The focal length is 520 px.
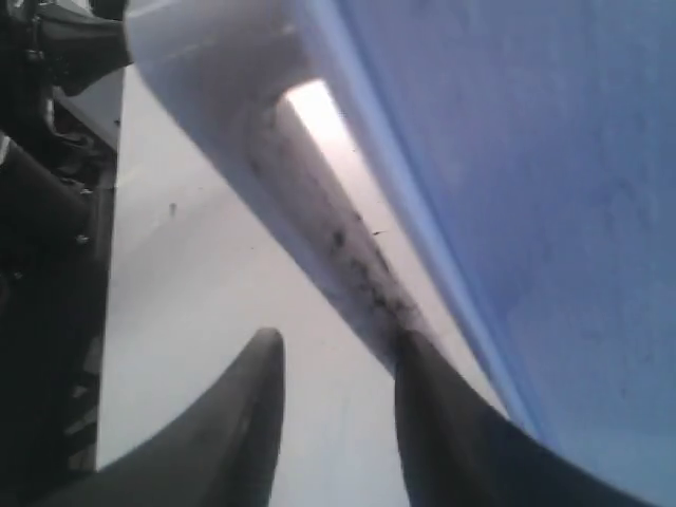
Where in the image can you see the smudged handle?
(306, 211)

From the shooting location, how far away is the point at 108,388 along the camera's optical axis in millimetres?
356

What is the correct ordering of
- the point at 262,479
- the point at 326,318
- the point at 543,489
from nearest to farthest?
the point at 543,489
the point at 262,479
the point at 326,318

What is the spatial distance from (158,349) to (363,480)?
180 mm

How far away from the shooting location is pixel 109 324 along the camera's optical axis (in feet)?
1.30

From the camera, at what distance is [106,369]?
1.213 ft

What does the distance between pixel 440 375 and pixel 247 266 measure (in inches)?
11.40

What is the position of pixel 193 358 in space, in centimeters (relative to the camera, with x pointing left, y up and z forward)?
(9.3, -8.2, 33.9)

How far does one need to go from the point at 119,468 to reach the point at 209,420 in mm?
15

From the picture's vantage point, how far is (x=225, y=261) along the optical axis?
387 millimetres

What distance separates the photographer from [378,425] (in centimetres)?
25.8

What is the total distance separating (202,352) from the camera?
339mm

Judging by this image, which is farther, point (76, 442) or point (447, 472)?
point (76, 442)

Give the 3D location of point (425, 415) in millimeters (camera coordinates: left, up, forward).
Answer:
(-14, -29, 84)

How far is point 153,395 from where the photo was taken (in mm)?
334

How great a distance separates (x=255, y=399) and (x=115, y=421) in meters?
0.29

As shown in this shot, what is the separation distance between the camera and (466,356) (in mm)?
260

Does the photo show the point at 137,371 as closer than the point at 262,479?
No
